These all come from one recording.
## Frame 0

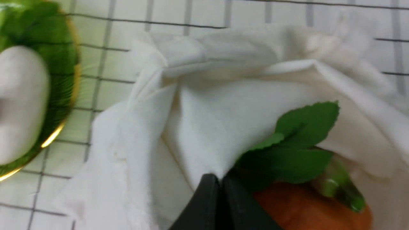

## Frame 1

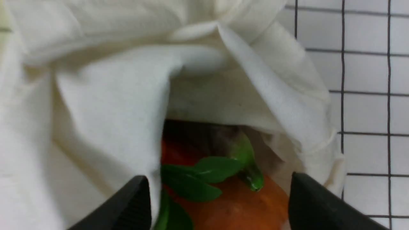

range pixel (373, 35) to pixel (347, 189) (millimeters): 166
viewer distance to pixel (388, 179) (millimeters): 304
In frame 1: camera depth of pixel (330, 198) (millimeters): 92
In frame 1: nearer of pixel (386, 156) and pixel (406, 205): pixel (406, 205)
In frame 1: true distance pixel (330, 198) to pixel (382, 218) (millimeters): 31
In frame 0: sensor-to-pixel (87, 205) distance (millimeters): 290
